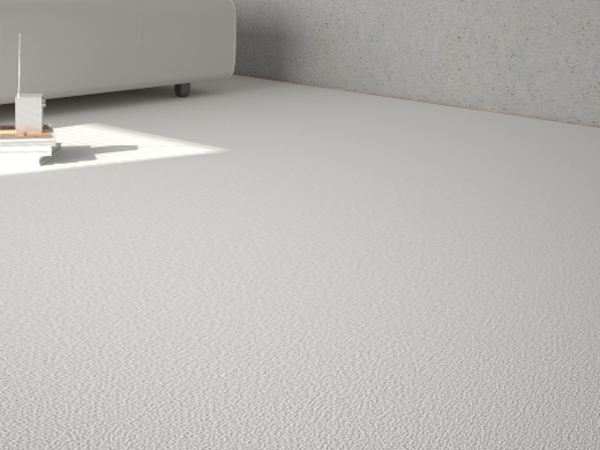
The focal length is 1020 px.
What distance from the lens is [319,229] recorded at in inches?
117

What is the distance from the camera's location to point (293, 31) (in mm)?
5897

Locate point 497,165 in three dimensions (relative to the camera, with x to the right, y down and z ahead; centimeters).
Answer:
(76, -23, 388)

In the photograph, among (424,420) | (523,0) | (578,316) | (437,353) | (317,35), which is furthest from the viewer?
(317,35)

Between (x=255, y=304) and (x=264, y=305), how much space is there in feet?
0.07

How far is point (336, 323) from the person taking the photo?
225 centimetres

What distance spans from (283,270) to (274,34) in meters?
3.63

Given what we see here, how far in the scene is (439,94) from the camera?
17.6 feet

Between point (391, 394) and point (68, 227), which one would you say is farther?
point (68, 227)

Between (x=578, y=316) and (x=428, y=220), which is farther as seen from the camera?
(x=428, y=220)

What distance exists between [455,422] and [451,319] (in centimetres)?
51

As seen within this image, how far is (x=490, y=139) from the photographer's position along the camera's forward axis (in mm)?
4422

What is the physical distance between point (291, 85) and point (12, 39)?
191cm

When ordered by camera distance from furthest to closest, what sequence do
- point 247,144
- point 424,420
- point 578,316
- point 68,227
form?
1. point 247,144
2. point 68,227
3. point 578,316
4. point 424,420

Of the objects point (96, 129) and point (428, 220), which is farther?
point (96, 129)

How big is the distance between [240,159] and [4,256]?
1.35 m

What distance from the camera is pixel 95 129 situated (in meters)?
4.34

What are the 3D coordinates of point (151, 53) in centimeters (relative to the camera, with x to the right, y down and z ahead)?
(-71, -83, 492)

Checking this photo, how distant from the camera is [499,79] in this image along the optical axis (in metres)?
5.11

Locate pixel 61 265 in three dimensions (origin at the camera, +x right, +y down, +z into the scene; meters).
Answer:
(-0.58, 0.10, 2.58)

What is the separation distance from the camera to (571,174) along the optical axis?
3.76 metres

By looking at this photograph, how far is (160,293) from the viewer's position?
2.41m

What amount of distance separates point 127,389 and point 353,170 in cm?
195
